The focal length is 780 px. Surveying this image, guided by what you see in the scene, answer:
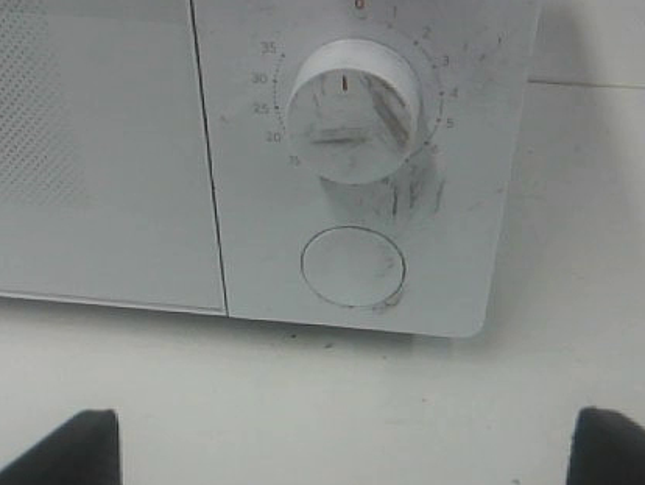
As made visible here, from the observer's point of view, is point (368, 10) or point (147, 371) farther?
point (147, 371)

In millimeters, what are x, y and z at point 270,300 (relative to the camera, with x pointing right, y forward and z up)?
(-19, 278, -21)

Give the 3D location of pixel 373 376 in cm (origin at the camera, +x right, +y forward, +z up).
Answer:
(1.9, 28.7, -5.0)

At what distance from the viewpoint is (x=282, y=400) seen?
0.913ft

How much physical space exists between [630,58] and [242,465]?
0.392m

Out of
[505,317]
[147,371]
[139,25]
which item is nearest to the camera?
[139,25]

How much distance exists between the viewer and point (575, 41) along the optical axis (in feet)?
1.743

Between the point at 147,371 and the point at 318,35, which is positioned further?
the point at 147,371

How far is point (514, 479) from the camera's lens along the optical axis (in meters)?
0.250

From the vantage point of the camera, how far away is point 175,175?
25.2 centimetres

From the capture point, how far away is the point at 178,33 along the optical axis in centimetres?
22.3

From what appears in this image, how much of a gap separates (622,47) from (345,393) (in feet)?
1.185

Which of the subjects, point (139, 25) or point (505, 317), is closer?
point (139, 25)

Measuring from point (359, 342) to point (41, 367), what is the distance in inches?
4.69

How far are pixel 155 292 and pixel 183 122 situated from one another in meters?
0.073

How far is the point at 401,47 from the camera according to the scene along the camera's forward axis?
8.44 inches

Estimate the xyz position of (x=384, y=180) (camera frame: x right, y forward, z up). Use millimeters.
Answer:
(19, 242, 19)

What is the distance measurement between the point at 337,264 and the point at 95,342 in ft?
0.344

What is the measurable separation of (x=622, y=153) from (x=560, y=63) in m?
0.111

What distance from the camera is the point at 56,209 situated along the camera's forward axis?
0.884 ft

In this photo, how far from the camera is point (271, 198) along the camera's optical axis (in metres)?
0.252

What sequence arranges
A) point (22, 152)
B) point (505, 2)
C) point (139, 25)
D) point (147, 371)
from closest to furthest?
1. point (505, 2)
2. point (139, 25)
3. point (22, 152)
4. point (147, 371)

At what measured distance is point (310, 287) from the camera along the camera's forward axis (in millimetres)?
272
